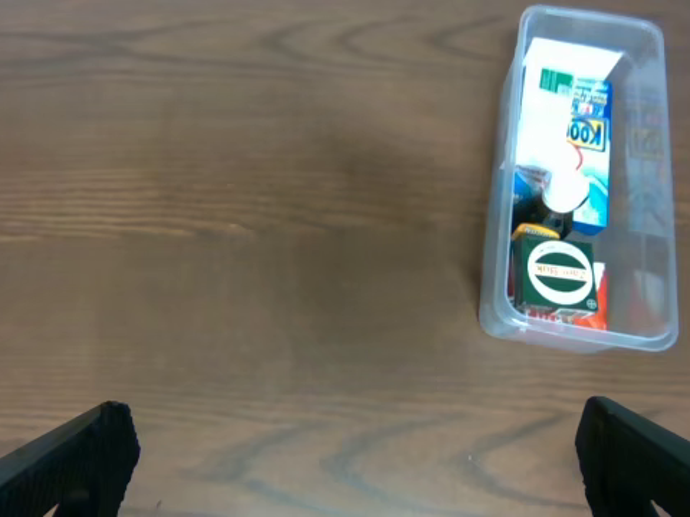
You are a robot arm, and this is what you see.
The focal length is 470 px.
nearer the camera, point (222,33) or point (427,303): Point (427,303).
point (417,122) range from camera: 51.6 cm.
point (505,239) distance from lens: 39.1 cm.
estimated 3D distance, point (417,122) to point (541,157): 14.1 cm.
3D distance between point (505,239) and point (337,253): 15.9 cm.
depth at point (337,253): 46.2 cm.
